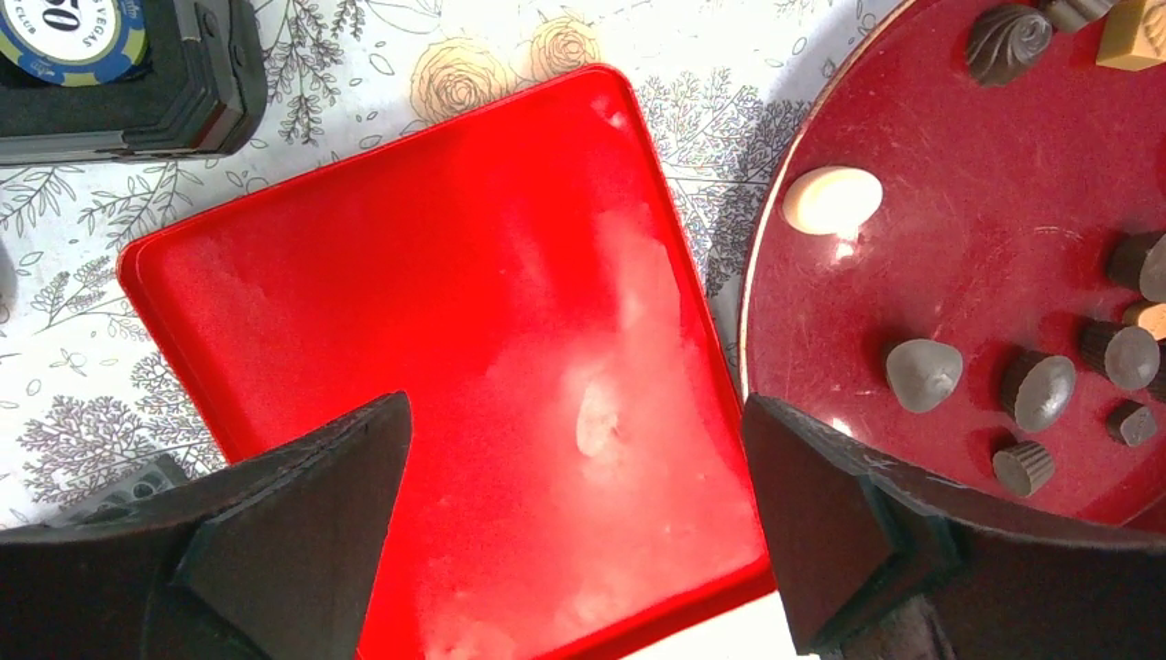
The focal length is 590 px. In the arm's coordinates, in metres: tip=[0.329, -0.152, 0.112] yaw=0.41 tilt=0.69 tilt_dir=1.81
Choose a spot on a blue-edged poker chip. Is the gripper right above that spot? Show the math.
Blue-edged poker chip: at (70, 40)
Spot straight below the gripper: (546, 335)
Gap right in the image ≈ -0.134 m
Gap up in the image ≈ 0.095 m
Image right, in the arm's axes = (cos(yaw), sin(yaw)) = (cos(0.41), sin(0.41)) = (0.917, 0.399)
Image up, in the arm's axes = (-sin(yaw), cos(yaw)) = (-0.399, 0.917)
Move = gap right · image right + gap up · image up = -0.134 · (0.917, 0.399) + 0.095 · (-0.399, 0.917) = (-0.161, 0.034) m
Goal = tip + move = (0.329, -0.152) + (-0.161, 0.034) = (0.168, -0.118) m
Length of the move = √((-0.161)² + 0.034²) = 0.165 m
Lined up (within 0.02 m)? 0.165 ≥ 0.02, so no
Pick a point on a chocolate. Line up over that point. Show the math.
Chocolate: at (1038, 384)
Spot straight below the gripper: (546, 335)
Gap right in the image ≈ 0.215 m
Gap up in the image ≈ -0.023 m
Image right, in the arm's axes = (cos(yaw), sin(yaw)) = (cos(0.41), sin(0.41)) = (0.917, 0.399)
Image up, in the arm's axes = (-sin(yaw), cos(yaw)) = (-0.399, 0.917)
Move = gap right · image right + gap up · image up = 0.215 · (0.917, 0.399) + (-0.023) · (-0.399, 0.917) = (0.206, 0.065) m
Goal = tip + move = (0.329, -0.152) + (0.206, 0.065) = (0.535, -0.087) m
Length of the move = √(0.206² + 0.065²) = 0.216 m
Already lined up (within 0.02 m)? 0.216 ≥ 0.02, so no
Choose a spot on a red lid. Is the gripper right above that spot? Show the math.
Red lid: at (459, 271)
Spot straight below the gripper: (546, 335)
Gap right in the image ≈ -0.035 m
Gap up in the image ≈ 0.027 m
Image right, in the arm's axes = (cos(yaw), sin(yaw)) = (cos(0.41), sin(0.41)) = (0.917, 0.399)
Image up, in the arm's axes = (-sin(yaw), cos(yaw)) = (-0.399, 0.917)
Move = gap right · image right + gap up · image up = -0.035 · (0.917, 0.399) + 0.027 · (-0.399, 0.917) = (-0.043, 0.011) m
Goal = tip + move = (0.329, -0.152) + (-0.043, 0.011) = (0.286, -0.141) m
Length of the move = √((-0.043)² + 0.011²) = 0.044 m
Lined up (within 0.02 m)? 0.044 ≥ 0.02, so no
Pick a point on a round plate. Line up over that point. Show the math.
Round plate: at (1018, 165)
Spot straight below the gripper: (546, 335)
Gap right in the image ≈ 0.204 m
Gap up in the image ≈ 0.071 m
Image right, in the arm's axes = (cos(yaw), sin(yaw)) = (cos(0.41), sin(0.41)) = (0.917, 0.399)
Image up, in the arm's axes = (-sin(yaw), cos(yaw)) = (-0.399, 0.917)
Move = gap right · image right + gap up · image up = 0.204 · (0.917, 0.399) + 0.071 · (-0.399, 0.917) = (0.159, 0.147) m
Goal = tip + move = (0.329, -0.152) + (0.159, 0.147) = (0.488, -0.005) m
Length of the move = √(0.159² + 0.147²) = 0.217 m
Already lined up (within 0.02 m)? 0.217 ≥ 0.02, so no
